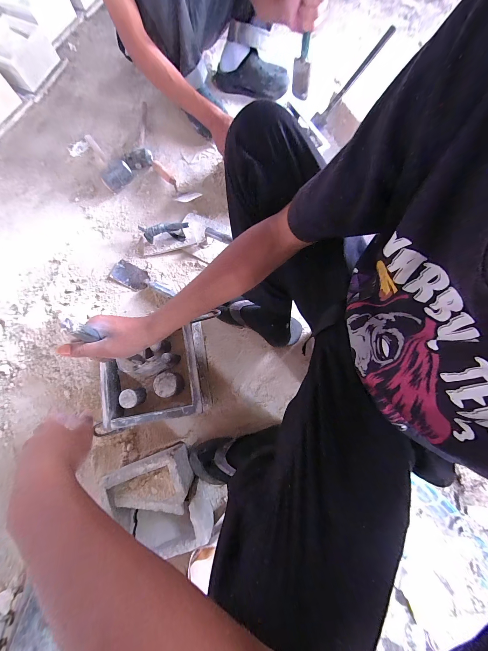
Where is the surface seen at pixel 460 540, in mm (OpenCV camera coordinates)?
(504, 509, 579)

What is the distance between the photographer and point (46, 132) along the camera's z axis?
87.0cm

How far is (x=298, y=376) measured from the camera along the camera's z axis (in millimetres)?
675

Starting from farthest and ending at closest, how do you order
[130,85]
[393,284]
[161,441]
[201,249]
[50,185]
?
[130,85]
[50,185]
[201,249]
[161,441]
[393,284]

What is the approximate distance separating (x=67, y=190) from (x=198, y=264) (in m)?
0.59

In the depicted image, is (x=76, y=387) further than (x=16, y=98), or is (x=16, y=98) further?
(x=16, y=98)

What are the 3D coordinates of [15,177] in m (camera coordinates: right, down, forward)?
(-0.847, -0.544, 0.831)

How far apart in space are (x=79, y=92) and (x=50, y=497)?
1.43 metres

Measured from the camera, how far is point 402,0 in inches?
44.38

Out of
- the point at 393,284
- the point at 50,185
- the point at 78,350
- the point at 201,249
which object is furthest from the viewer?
the point at 50,185

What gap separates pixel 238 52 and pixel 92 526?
1266 mm

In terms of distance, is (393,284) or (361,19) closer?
(393,284)

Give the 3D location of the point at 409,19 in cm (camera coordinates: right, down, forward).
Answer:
(70.0, -130.9, 107.7)

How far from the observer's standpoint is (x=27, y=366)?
0.66 metres

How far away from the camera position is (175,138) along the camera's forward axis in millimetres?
864

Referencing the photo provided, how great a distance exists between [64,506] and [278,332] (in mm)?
516

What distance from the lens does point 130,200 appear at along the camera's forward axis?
2.698 ft

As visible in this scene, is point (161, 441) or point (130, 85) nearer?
point (161, 441)

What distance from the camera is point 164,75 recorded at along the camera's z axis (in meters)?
0.61

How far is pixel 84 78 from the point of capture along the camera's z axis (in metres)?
0.96

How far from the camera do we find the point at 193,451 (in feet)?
2.02

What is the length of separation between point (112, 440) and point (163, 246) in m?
0.59

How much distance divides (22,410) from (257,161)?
0.88 metres
